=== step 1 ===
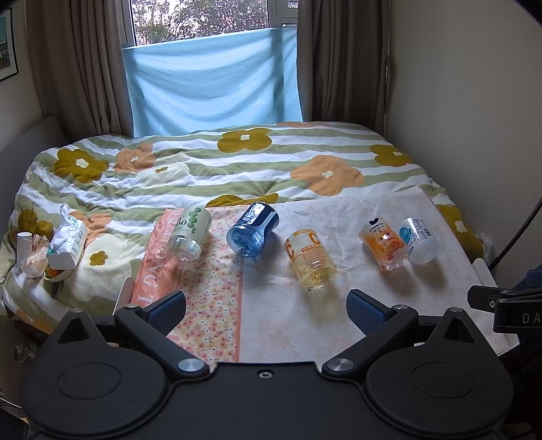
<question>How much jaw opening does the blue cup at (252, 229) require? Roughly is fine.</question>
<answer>58mm</answer>
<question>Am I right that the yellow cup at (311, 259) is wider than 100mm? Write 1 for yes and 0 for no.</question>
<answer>0</answer>
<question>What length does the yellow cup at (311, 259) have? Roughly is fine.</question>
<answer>94mm</answer>
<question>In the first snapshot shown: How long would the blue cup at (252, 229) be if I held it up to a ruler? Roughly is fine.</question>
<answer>102mm</answer>
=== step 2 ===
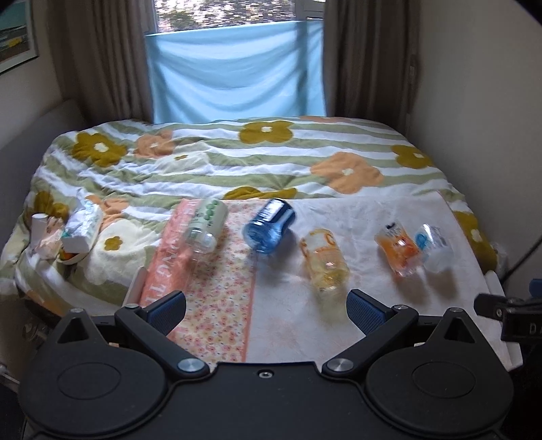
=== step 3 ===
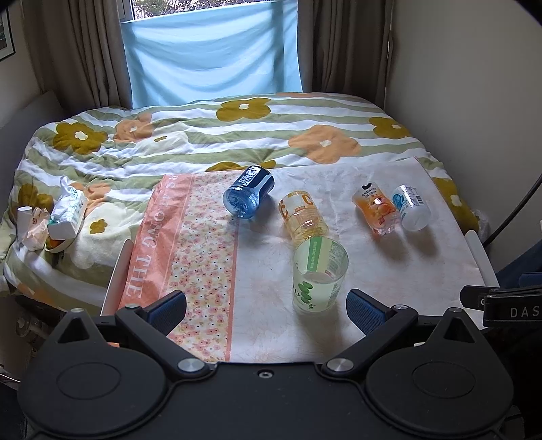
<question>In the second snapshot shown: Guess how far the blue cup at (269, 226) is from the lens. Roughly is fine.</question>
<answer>407mm</answer>
